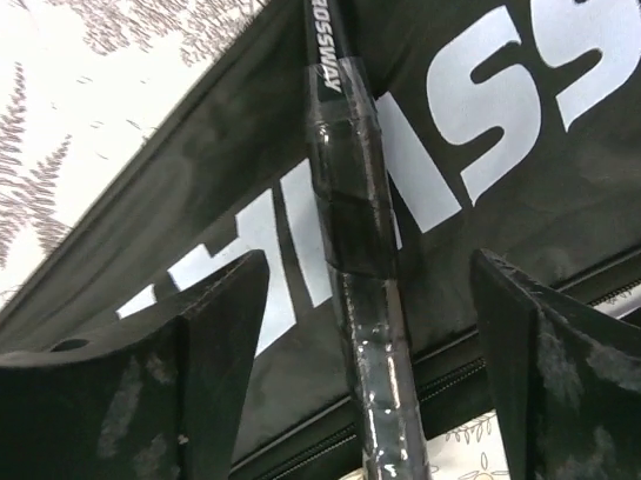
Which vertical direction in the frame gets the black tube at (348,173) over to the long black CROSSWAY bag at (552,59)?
up
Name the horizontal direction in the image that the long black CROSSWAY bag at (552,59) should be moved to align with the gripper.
left
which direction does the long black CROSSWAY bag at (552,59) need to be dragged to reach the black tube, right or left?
left
